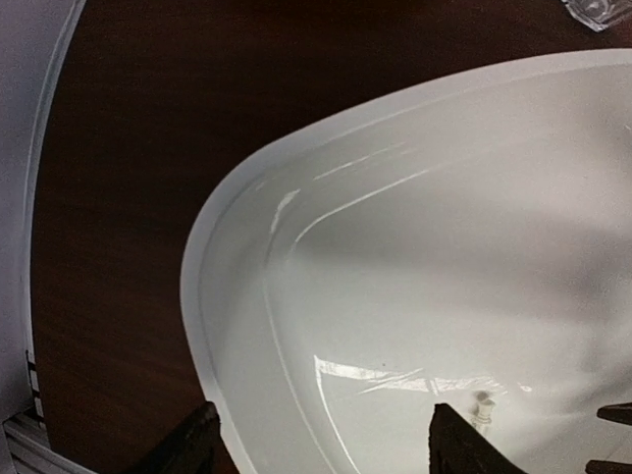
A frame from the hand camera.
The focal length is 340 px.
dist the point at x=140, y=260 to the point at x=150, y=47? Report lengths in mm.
I get 145 millimeters.
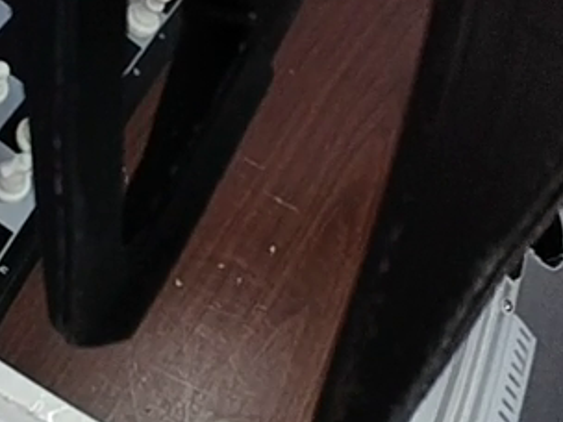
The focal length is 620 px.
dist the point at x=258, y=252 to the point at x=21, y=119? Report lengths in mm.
I get 147 millimeters.
